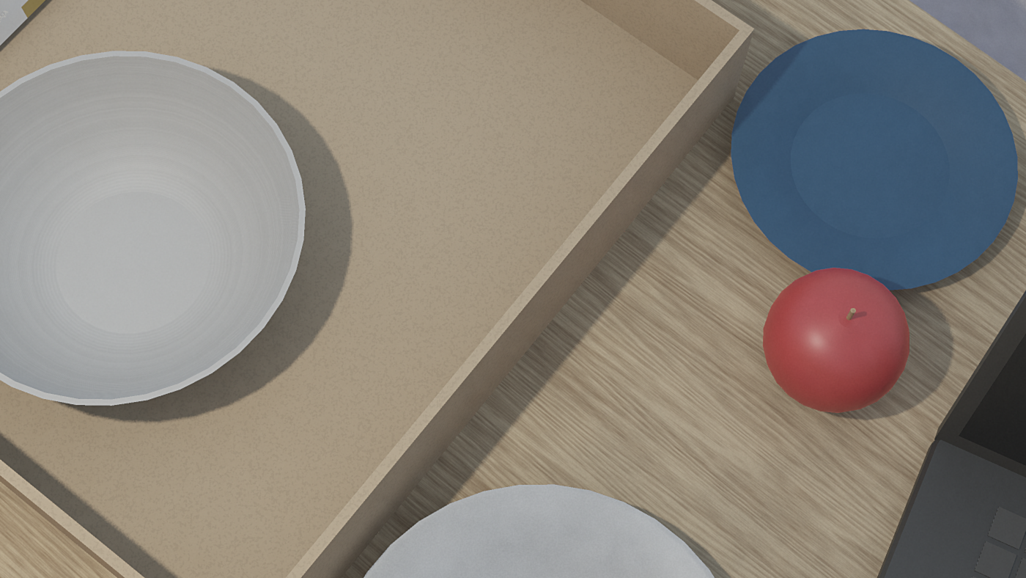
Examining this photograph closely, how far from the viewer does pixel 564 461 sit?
870mm

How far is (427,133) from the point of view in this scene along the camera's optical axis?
0.929 meters

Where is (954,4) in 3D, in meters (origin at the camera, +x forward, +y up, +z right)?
(1.342, 0.220, 0.341)

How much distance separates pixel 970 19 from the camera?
52.85 inches

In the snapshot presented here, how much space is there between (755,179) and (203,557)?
1.123ft

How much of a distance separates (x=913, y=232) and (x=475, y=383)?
0.253 m

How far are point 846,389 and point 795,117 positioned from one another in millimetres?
172

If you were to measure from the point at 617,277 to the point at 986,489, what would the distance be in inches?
8.38

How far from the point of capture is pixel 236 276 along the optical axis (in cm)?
88.9

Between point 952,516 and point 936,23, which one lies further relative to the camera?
point 936,23

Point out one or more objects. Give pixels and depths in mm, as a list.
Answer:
- bowl [138, 226]: 903 mm

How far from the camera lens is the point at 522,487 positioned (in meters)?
0.840

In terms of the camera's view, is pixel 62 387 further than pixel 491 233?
No

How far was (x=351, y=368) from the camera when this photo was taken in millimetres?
882

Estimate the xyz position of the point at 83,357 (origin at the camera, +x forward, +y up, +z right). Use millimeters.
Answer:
(870, -34, -215)

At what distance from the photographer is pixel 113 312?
2.907 ft

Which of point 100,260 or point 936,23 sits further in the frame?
point 936,23

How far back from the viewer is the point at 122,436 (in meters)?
0.867
